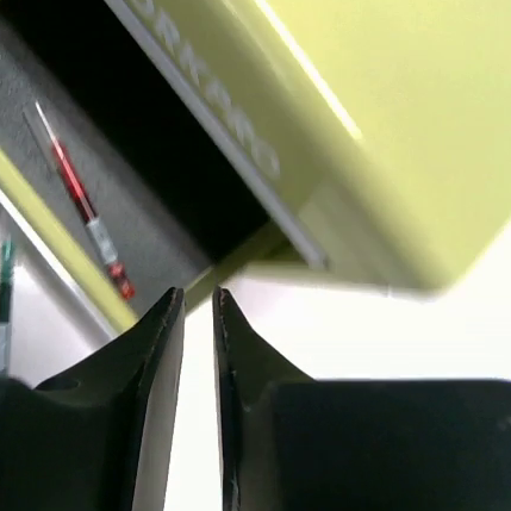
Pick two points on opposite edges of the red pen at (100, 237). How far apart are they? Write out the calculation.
Actual size ≈ 12.4 cm
Endpoints: (45, 134), (132, 295)
Size in pixels = √((132 - 45)² + (295 - 134)²) = 183 px
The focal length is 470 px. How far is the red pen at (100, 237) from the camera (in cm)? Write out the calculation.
Depth = focal length · actual size / size in pixels = 470 · 12.4 / 183 = 31.8 cm
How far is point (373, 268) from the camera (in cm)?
21.9
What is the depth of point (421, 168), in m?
0.180
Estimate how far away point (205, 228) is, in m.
0.348
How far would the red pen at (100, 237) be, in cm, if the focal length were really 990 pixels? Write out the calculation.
Depth = focal length · actual size / size in pixels = 990 · 12.4 / 183 = 67.1 cm
